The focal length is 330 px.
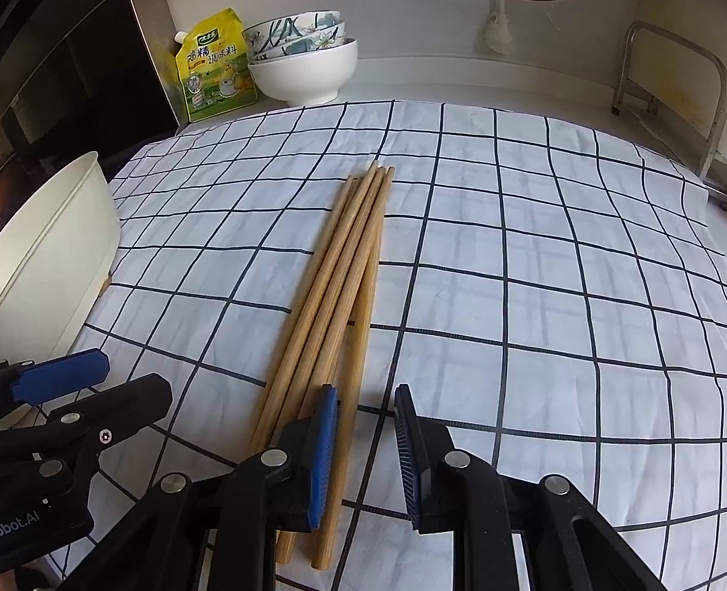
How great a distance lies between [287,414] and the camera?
0.123m

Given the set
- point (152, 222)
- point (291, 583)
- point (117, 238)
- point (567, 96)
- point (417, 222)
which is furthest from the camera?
point (567, 96)

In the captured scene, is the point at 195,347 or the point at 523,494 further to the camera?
the point at 195,347

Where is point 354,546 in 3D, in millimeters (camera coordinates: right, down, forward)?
(-3, 89, 92)

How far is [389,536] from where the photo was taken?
9.3 cm

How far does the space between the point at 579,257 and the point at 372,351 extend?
0.132 m

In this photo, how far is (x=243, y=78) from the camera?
15.17 inches

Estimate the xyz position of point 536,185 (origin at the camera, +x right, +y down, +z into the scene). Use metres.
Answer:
(0.124, -0.081, 0.203)

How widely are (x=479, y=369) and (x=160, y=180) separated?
35.4cm

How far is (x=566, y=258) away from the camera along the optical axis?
160mm

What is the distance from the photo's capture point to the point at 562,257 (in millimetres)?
161

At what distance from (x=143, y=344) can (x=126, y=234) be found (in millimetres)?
151

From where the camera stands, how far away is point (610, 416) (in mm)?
104

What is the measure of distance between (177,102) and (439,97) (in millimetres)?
391

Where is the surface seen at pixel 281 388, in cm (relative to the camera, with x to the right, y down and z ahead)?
(-3.5, 3.8, 13.0)

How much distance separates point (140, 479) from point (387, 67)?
0.506m

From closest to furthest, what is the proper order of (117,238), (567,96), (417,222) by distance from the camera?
(417,222) < (117,238) < (567,96)

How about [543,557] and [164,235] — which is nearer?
[543,557]

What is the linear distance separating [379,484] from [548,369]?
86mm

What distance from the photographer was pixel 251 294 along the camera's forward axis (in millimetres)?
168

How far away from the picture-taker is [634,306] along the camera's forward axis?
0.134 m

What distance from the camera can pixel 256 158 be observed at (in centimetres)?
27.2

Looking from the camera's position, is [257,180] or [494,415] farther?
[257,180]
